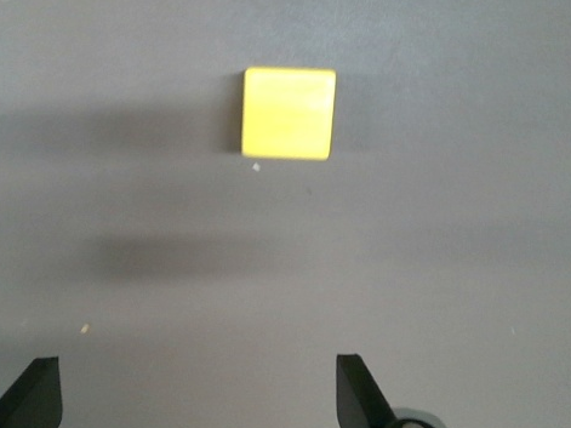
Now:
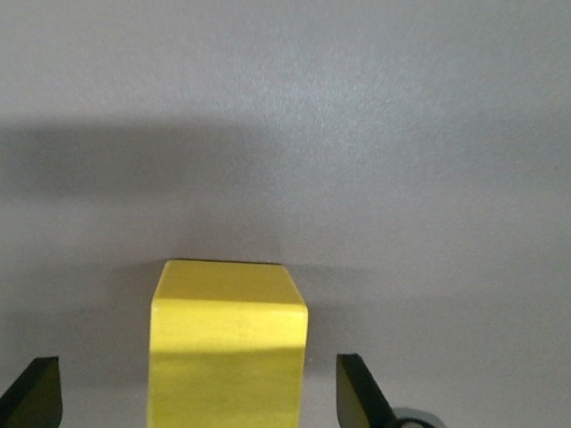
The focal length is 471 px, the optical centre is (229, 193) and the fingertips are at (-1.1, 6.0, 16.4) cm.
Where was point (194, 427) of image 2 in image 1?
[268, 144]
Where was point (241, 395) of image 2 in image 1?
[295, 126]
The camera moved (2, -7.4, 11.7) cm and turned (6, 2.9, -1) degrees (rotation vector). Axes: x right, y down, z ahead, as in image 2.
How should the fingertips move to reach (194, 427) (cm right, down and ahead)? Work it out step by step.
In image 1: (268, 144)
Lens distortion: small
With the camera's turn undone = (268, 144) rotated by (-6, -2.9, 1) degrees = (244, 194)
Parallax in y = 194 - 427 = -233 px
Pixels from centre = 194 - 193 = 1 px
Depth = (focal length * move down - pixels from centre * move ahead) / parallax = (471 * (-7.4) - 1 * 11.7) / (-233) = (-3485.4 - 11.7) / (-233) = -3497.1 / (-233) = 15.0 cm
Right of the camera = (x - centre x) * depth / focal length = (194 - 229) * 15.0 / 471 = -1.1 cm
Down from the camera = (y - centre y) * depth / focal length = (427 - 193) * 15.0 / 471 = 7.5 cm
From the fingertips = (right, down, depth) - fingertips = (-1.1, 7.5, 15.0) - (-1.1, 6.0, 16.4) = (0.0, 1.5, -1.4) cm
Would the fingertips close on that exact spot? maybe
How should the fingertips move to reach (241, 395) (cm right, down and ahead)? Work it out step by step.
In image 1: (295, 126)
Lens distortion: small
With the camera's turn undone = (295, 126) rotated by (-6, -2.9, 1) degrees = (271, 177)
Parallax in y = 177 - 395 = -218 px
Pixels from centre = 177 - 193 = -16 px
Depth = (focal length * move down - pixels from centre * move ahead) / parallax = (471 * (-7.4) - (-16) * 11.7) / (-218) = (-3485.4 - (-187.2)) / (-218) = -3298.2 / (-218) = 15.1 cm
Right of the camera = (x - centre x) * depth / focal length = (241 - 229) * 15.1 / 471 = 0.4 cm
Down from the camera = (y - centre y) * depth / focal length = (395 - 193) * 15.1 / 471 = 6.5 cm
From the fingertips = (right, down, depth) - fingertips = (0.4, 6.5, 15.1) - (-1.1, 6.0, 16.4) = (1.5, 0.5, -1.3) cm
Would the fingertips close on that exact spot? yes
